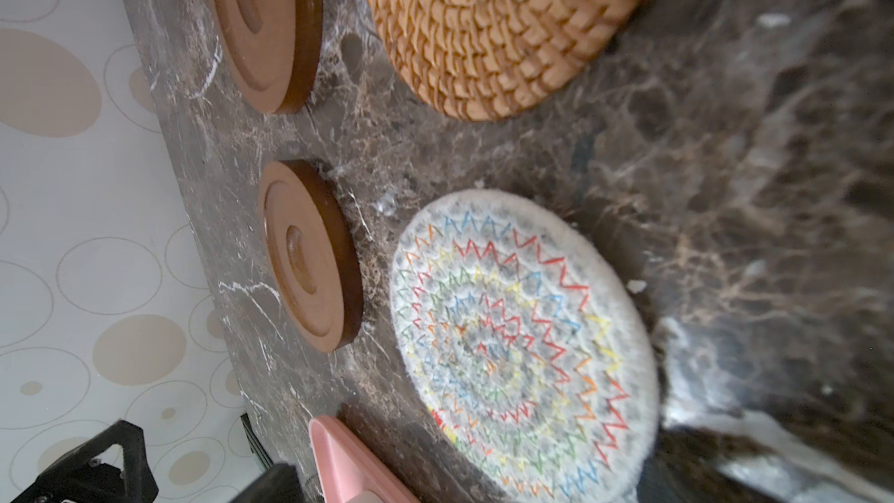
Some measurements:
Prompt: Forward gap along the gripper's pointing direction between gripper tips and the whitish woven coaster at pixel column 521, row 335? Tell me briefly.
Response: 29 millimetres ahead.

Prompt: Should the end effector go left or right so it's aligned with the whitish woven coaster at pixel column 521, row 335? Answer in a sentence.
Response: That's right.

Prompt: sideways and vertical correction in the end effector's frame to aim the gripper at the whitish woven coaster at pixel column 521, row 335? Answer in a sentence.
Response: It's 17 millimetres right and 24 millimetres up.

